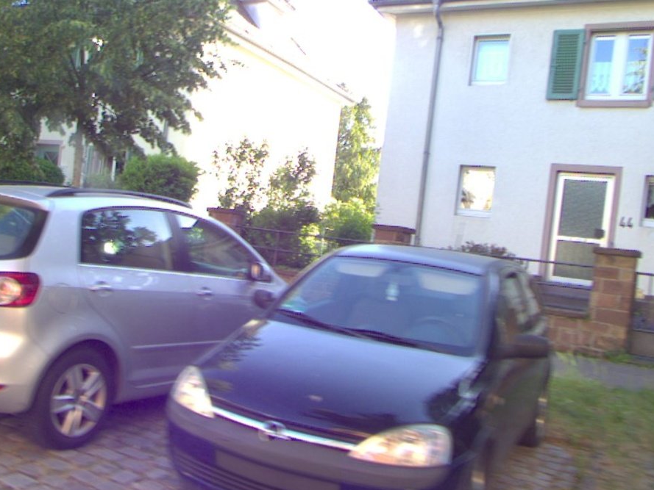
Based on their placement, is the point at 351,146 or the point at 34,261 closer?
the point at 34,261

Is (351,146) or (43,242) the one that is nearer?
(43,242)

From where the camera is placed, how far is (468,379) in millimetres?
3690

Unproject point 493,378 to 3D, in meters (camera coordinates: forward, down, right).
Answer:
(4.03, 0.69, 0.88)

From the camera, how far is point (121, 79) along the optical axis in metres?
9.88

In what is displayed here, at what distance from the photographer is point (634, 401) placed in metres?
7.56

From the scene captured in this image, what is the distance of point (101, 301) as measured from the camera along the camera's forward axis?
4439 mm

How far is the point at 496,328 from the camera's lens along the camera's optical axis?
14.1 feet

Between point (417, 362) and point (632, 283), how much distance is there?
25.8 feet

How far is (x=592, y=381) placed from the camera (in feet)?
27.7

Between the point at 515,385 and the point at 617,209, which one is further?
the point at 617,209

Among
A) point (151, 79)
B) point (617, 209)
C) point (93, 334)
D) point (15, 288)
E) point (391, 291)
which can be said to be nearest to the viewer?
point (15, 288)

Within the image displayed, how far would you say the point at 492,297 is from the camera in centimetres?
448

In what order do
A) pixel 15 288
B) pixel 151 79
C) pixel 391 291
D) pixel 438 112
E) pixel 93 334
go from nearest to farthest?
1. pixel 15 288
2. pixel 93 334
3. pixel 391 291
4. pixel 151 79
5. pixel 438 112

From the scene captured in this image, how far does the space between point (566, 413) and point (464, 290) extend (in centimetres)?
266

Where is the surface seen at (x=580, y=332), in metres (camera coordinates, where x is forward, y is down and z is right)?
(11.01, 1.22, 3.62)

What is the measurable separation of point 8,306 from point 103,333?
655mm

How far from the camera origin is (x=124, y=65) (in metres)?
10.8

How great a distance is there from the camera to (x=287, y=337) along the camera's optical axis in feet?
13.2

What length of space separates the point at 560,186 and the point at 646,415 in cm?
942

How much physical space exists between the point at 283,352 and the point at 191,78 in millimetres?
7955

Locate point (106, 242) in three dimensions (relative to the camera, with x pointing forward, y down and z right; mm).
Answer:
(4624, -16, -1449)

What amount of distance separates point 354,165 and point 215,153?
22.0m
